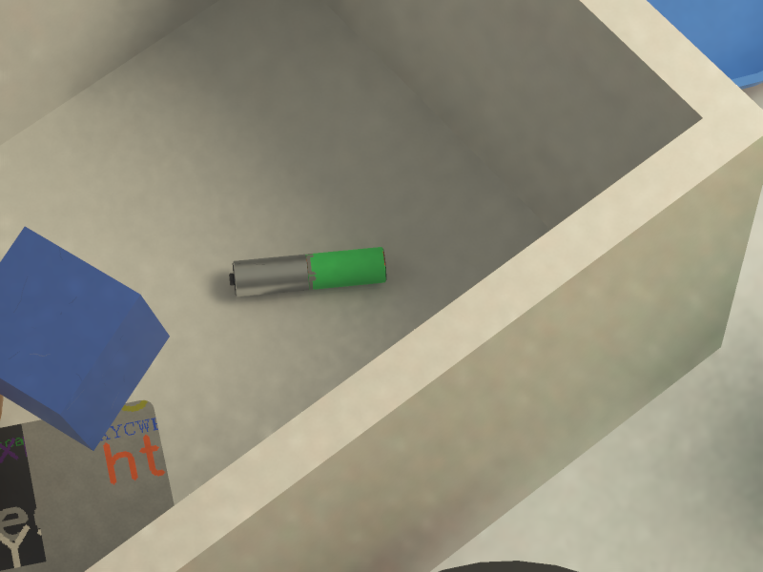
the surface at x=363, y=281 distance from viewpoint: 0.794 m
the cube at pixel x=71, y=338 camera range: 0.691 m
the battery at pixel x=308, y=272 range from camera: 0.790 m
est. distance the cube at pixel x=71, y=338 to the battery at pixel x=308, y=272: 0.116 m
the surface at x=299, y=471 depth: 0.641 m
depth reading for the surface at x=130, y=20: 0.821 m
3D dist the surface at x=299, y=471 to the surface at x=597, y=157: 0.159 m
